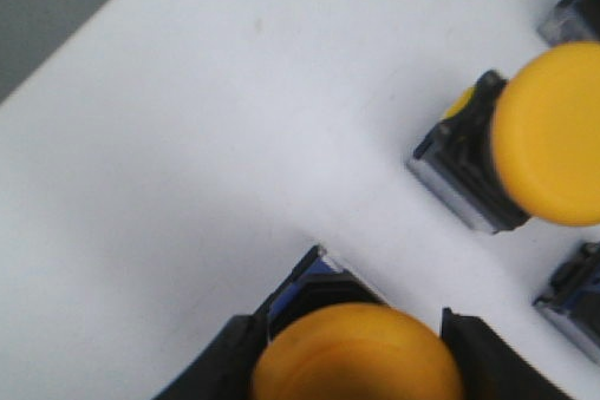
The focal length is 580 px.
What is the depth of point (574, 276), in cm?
19.0
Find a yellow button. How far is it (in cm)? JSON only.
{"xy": [579, 124], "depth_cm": 12.2}
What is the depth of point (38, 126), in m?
0.178
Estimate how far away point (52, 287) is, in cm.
18.0
